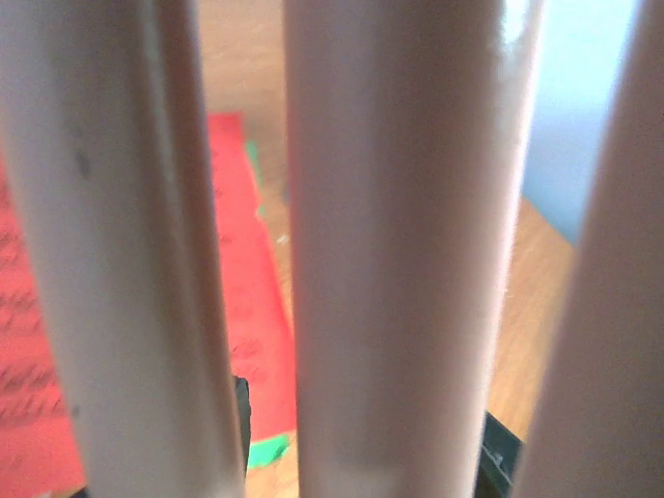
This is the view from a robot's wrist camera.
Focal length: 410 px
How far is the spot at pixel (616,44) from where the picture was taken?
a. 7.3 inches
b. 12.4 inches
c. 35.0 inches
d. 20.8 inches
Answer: d
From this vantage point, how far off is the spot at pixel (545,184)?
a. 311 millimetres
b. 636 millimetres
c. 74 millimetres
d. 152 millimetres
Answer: b
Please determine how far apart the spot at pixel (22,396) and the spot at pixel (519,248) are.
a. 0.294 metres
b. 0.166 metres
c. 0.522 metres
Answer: c
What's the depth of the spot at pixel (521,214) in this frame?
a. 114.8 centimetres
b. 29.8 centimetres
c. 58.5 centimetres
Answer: c
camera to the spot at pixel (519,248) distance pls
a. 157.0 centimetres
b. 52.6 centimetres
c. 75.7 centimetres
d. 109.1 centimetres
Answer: b
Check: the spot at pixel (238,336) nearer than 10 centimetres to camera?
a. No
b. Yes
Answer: a
